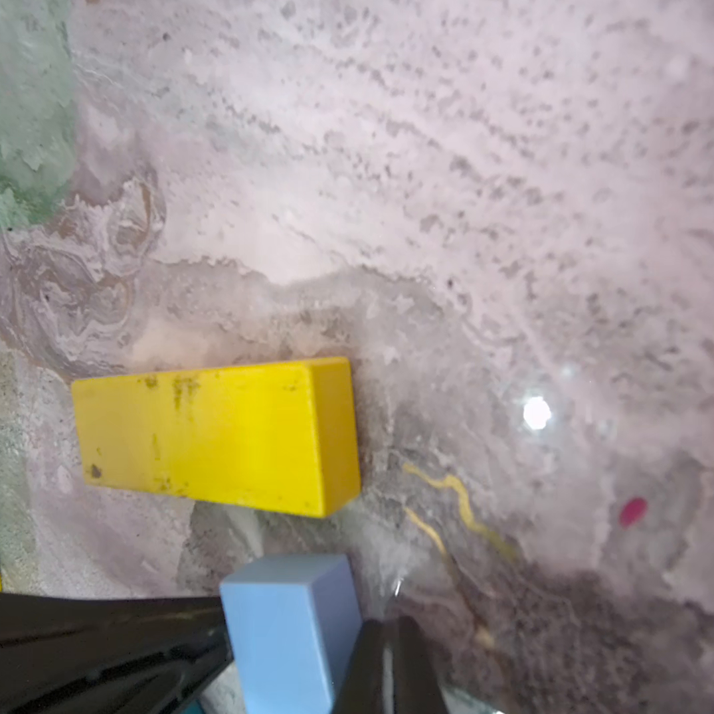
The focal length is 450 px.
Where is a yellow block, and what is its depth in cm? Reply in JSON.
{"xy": [244, 436], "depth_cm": 9.5}
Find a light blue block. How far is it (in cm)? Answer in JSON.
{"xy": [292, 612], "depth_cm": 9.3}
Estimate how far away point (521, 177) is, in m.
0.075
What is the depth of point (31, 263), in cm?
16.1
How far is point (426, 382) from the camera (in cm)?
8.8
